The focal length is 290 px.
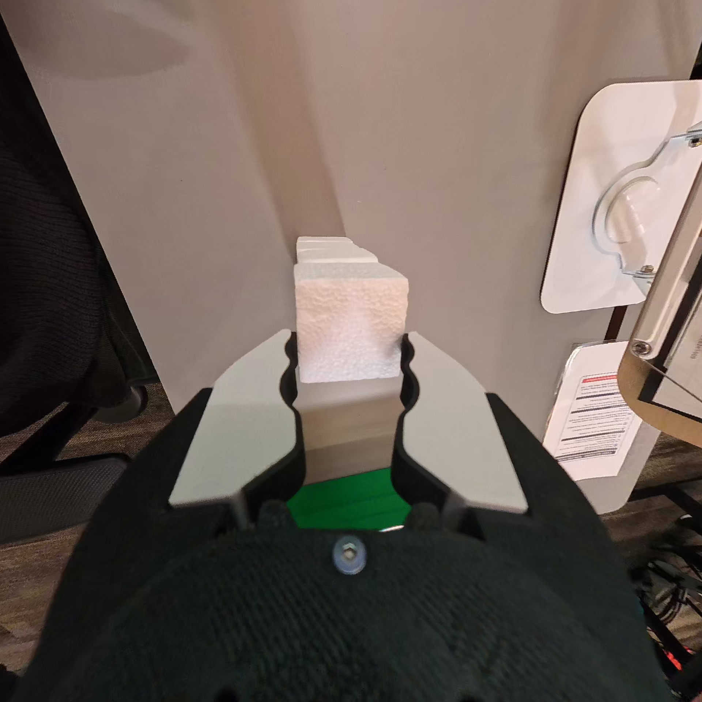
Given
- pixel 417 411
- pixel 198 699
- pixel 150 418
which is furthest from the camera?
pixel 150 418

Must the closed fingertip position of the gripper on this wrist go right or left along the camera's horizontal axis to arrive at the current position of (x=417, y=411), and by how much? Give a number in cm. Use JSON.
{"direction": "right", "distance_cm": 2.0}

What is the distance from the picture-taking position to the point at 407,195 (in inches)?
11.65

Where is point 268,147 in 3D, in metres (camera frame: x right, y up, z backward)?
(-0.074, 0.181, -0.262)

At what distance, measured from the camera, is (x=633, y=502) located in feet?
6.275

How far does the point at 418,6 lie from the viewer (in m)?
0.237

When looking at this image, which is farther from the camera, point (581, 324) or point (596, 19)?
point (581, 324)

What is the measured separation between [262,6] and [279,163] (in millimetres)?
101

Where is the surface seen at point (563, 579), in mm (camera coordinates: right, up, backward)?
(37, -40, -51)

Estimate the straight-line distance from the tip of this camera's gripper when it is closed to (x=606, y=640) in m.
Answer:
0.120

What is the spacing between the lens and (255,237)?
0.292m

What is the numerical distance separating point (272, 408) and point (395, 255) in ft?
0.897

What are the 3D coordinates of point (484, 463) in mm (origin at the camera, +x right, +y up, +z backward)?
(32, -27, -71)

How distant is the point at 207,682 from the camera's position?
1.49 inches

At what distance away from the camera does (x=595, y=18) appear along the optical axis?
0.257 m

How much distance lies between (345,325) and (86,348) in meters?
0.364

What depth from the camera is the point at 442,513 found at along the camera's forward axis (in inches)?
2.63

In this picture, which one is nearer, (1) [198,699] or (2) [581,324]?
(1) [198,699]

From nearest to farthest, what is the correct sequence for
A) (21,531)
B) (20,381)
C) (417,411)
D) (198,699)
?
(198,699), (417,411), (20,381), (21,531)

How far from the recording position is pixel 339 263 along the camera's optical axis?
155 millimetres

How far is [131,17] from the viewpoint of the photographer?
217 mm

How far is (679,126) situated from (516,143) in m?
0.176

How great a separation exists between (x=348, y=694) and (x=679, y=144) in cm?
50.4

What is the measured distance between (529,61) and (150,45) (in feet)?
1.036

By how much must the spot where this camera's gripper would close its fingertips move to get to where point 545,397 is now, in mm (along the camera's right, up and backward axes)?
(293, -77, -297)

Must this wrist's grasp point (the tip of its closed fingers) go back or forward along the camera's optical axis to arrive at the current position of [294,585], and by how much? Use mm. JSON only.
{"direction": "back", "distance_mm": 99}

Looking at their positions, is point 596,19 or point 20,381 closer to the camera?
point 596,19
